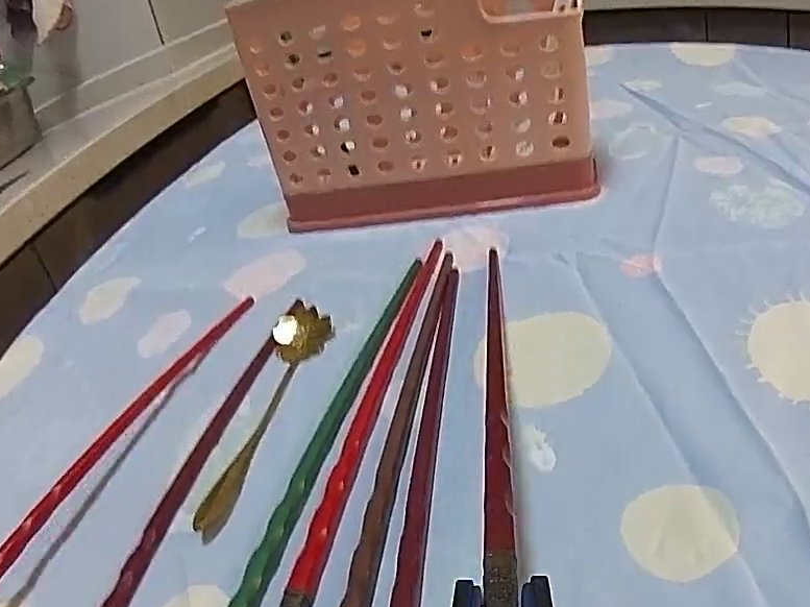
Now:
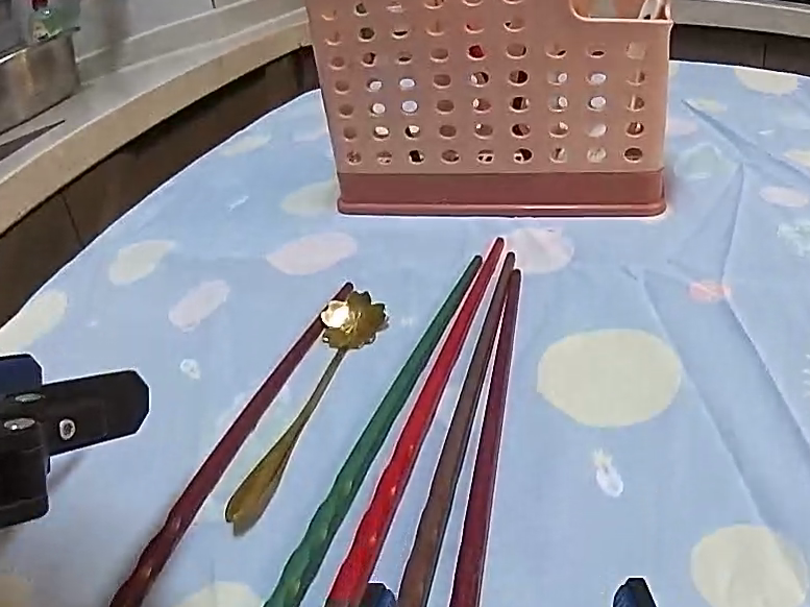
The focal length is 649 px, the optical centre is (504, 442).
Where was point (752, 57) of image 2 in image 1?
[692, 33]
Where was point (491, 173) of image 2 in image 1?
[427, 178]
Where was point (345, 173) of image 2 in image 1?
[291, 194]
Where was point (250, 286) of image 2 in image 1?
[209, 312]
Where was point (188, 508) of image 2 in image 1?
[162, 521]
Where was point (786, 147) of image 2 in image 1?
[722, 117]
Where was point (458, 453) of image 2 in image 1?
[400, 445]
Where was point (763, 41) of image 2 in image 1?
[702, 15]
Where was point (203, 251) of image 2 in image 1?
[165, 284]
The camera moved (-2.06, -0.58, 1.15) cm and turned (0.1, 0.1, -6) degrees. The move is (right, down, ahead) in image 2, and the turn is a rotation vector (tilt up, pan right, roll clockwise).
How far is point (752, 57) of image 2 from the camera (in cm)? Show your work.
Same point in image 1: (692, 33)
Lens distortion: too large to triangulate
Depth ≈ 72.8 cm
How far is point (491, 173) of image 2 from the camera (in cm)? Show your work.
Same point in image 1: (427, 178)
Lens distortion: too large to triangulate
Depth ≈ 31.8 cm
